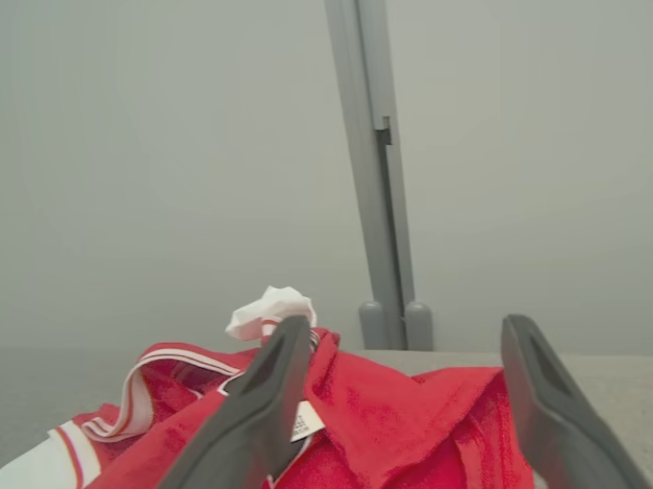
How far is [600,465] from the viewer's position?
0.205 ft

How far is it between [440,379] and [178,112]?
53.8 cm

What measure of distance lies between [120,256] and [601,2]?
2.438 ft

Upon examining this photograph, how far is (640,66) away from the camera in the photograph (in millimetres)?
465

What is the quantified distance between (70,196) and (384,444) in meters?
0.710

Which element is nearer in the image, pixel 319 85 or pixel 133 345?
pixel 319 85

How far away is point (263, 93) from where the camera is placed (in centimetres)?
62.3

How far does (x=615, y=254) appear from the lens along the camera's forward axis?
542 mm

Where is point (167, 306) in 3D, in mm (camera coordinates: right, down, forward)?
(-260, 105, 822)

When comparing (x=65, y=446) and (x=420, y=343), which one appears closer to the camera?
(x=65, y=446)

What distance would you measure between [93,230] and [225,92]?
335 mm

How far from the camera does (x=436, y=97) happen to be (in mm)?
551

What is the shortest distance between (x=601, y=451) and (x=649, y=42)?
0.539m

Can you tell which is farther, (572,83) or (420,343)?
(420,343)

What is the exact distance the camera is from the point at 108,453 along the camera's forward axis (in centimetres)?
29.9

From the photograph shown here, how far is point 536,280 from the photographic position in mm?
591

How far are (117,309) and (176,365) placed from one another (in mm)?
605

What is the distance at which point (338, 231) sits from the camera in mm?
663

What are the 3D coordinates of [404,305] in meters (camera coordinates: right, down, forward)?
(0.111, 0.089, 0.679)

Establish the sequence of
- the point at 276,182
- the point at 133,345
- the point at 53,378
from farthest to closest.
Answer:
the point at 133,345, the point at 276,182, the point at 53,378

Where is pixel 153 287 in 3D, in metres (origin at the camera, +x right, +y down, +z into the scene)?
(-0.278, 0.072, 0.813)

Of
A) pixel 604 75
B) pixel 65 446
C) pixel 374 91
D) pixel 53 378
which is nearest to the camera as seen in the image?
pixel 65 446

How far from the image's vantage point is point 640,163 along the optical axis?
0.496m
